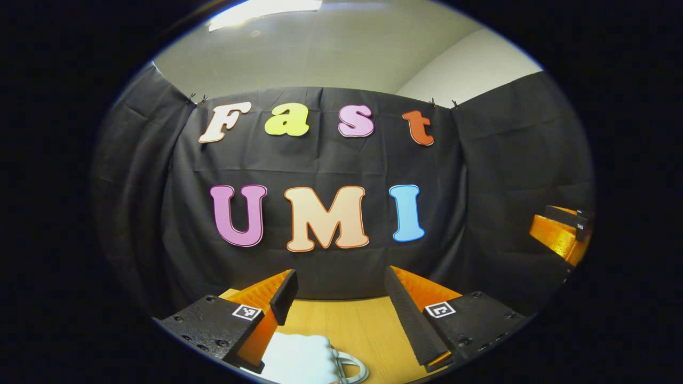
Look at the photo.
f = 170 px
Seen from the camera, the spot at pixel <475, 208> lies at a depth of 27.3 inches.
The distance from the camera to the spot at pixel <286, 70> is 57.7 inches.
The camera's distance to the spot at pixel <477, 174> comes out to 28.4 inches.
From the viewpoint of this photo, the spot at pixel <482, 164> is 28.2 inches away.
